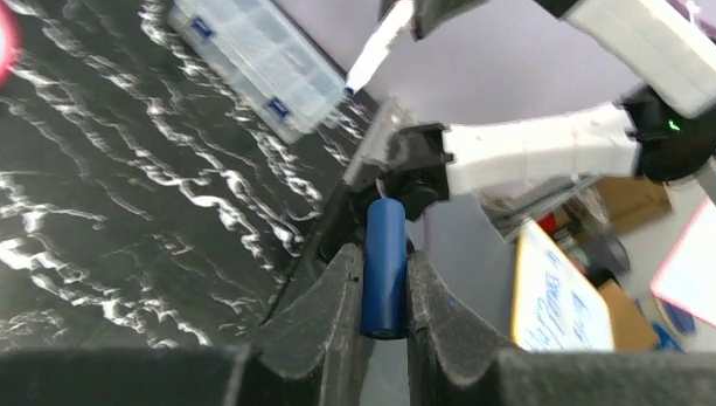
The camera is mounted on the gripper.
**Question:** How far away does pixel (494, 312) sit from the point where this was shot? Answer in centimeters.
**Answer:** 74.2 cm

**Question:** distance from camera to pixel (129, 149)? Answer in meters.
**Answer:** 0.463 m

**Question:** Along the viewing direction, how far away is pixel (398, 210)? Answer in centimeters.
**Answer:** 14.6 cm

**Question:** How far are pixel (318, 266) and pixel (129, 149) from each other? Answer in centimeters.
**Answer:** 21.8 cm

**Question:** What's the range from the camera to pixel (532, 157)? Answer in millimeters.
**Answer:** 516 mm

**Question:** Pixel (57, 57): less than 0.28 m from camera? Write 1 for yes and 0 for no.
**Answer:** 0

